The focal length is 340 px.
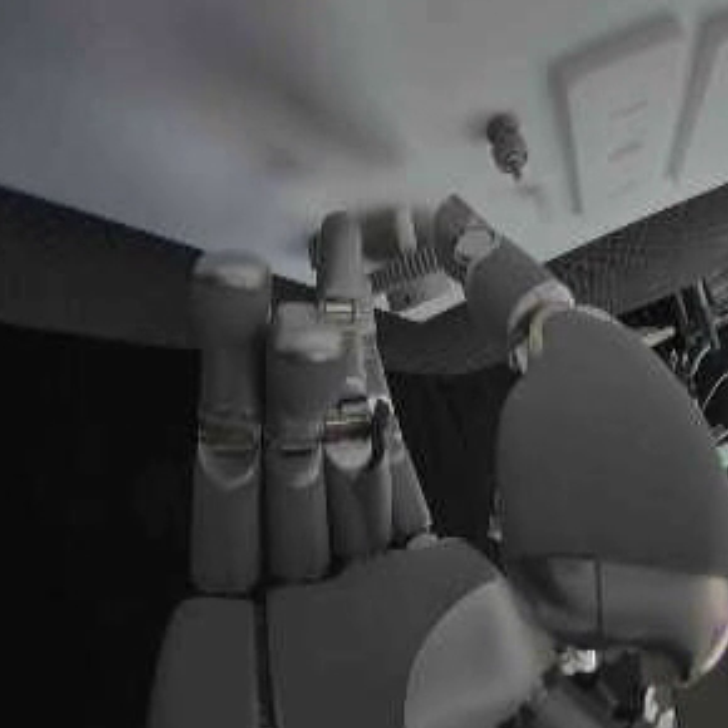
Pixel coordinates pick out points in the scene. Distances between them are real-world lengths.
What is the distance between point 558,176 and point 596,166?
2.1 centimetres

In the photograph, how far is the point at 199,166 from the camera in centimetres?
11.2

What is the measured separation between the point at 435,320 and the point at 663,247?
25.4cm

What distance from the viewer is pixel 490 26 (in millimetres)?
76

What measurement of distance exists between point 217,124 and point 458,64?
80 millimetres

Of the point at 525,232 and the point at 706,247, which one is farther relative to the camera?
the point at 706,247

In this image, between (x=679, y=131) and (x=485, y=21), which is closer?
(x=485, y=21)

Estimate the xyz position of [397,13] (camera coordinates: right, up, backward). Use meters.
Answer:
(0.005, 0.076, -0.073)

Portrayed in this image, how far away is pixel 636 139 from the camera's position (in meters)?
0.106

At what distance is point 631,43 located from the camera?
69 millimetres

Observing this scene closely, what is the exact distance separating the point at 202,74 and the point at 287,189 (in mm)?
56

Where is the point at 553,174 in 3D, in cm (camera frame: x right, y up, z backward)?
(9.2, 7.7, -14.1)

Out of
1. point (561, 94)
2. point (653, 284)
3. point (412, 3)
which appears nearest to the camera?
point (412, 3)

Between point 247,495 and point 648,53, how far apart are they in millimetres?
168

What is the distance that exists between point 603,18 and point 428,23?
58mm

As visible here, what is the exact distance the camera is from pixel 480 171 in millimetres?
138

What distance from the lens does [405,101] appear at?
0.333 feet

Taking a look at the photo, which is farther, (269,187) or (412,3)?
(269,187)

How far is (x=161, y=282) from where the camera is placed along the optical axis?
0.175 meters

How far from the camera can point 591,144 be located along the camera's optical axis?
112 mm

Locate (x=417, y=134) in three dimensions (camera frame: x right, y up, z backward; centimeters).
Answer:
(1.8, 7.0, -11.5)

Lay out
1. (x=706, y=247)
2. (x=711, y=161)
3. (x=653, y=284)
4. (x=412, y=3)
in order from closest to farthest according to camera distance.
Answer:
(x=412, y=3) → (x=711, y=161) → (x=706, y=247) → (x=653, y=284)

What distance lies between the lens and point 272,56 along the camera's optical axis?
0.265 feet
